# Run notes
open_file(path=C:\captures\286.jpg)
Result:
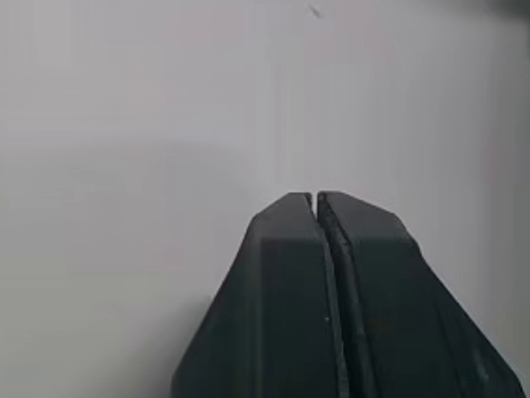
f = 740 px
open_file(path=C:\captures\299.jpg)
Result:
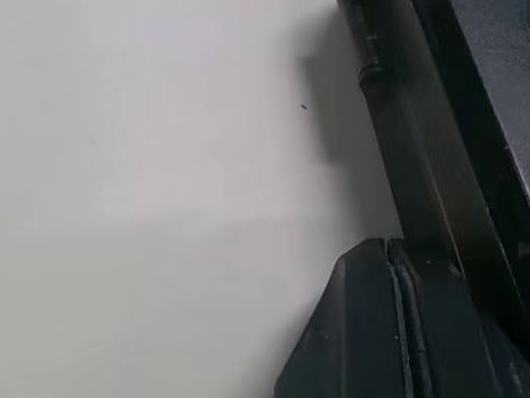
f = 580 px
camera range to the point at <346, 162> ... 4.7 inches
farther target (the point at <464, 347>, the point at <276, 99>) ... the point at <276, 99>
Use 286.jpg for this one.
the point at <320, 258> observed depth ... 2.9 inches
